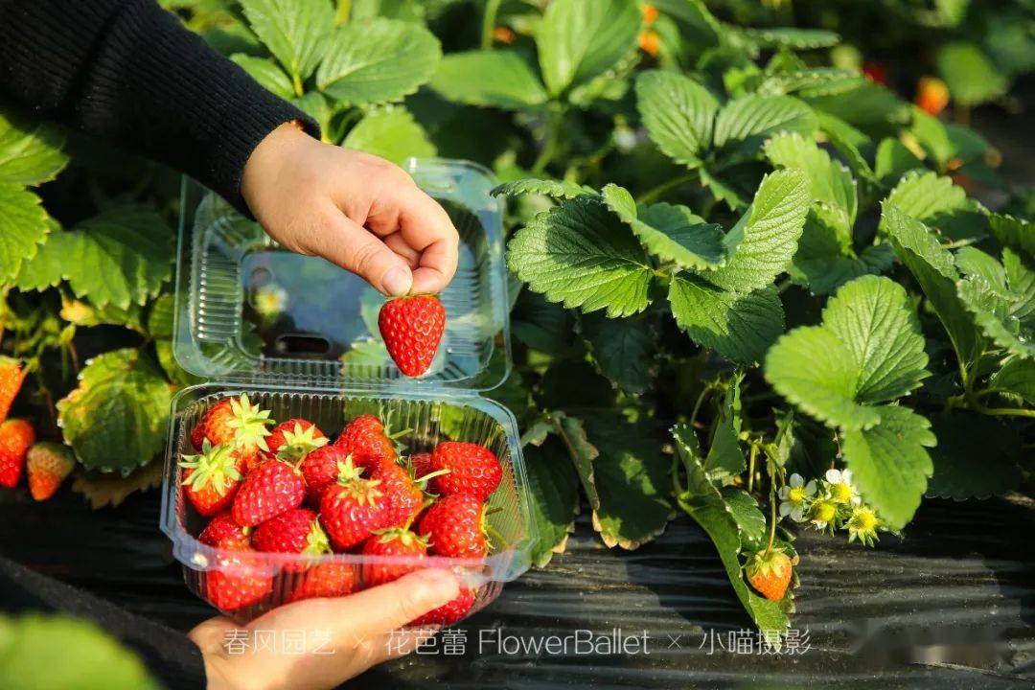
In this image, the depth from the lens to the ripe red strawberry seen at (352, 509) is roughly 26 inches.
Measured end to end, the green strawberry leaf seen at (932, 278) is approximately 4 inches.
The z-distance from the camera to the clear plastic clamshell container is 32 inches.
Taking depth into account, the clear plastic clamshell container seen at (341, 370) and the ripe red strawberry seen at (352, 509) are 6 inches apart.
